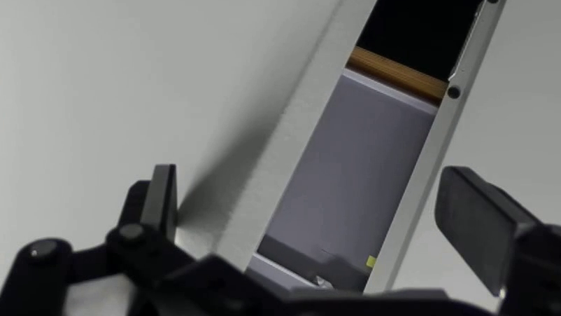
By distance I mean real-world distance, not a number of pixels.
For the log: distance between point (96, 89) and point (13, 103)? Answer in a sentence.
That's roughly 0.107 m.
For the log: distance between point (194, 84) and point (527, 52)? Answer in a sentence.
That's roughly 0.414 m.
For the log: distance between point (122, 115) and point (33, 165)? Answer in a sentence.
That's roughly 0.124 m.
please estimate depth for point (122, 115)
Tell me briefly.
0.578 m from the camera.
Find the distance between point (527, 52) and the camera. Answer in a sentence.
The camera is 0.634 m from point (527, 52).
